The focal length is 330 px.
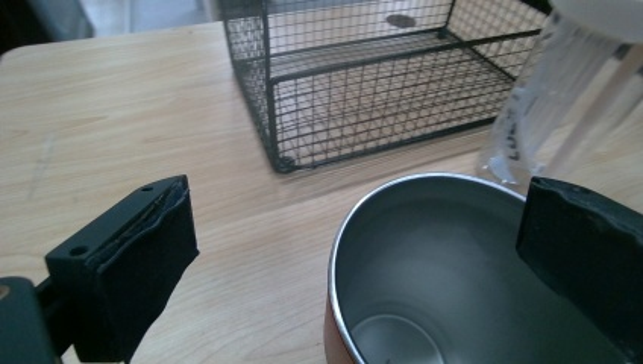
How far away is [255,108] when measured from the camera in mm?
356

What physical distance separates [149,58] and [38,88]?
125 mm

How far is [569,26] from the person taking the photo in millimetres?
197

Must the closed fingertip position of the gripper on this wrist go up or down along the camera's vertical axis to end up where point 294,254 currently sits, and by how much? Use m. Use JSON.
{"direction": "down", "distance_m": 0.052}

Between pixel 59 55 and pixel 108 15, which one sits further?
pixel 108 15

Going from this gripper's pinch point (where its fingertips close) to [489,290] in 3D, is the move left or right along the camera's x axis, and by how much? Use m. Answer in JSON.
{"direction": "right", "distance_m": 0.076}

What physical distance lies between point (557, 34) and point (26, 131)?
46.1cm

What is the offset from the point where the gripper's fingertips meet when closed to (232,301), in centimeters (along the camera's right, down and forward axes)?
(-7.0, 7.9, 11.1)

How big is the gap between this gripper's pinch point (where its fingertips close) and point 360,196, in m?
0.18

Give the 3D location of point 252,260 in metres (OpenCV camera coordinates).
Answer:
(-0.051, 0.057, 0.243)

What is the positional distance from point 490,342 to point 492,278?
0.112ft

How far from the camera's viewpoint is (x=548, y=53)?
215 mm

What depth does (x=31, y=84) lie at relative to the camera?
0.38 metres

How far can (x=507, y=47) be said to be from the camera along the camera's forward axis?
469 millimetres

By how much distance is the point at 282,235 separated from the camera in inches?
10.14

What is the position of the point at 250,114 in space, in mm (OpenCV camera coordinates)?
(-76, -73, 354)

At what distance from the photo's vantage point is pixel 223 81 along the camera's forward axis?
1.294ft

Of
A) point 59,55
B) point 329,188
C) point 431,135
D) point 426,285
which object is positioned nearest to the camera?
point 426,285

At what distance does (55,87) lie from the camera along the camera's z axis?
37.7cm

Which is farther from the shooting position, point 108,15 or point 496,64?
point 108,15

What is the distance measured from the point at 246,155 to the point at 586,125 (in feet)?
0.90

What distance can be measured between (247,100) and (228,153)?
0.276ft

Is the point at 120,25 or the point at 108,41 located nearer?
the point at 108,41

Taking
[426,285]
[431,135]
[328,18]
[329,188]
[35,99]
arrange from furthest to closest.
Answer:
[328,18] > [35,99] > [431,135] > [329,188] > [426,285]

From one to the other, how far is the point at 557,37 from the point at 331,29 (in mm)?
342

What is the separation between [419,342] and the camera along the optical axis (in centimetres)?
19.4

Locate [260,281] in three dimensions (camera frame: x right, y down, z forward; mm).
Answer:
(-44, 70, 233)
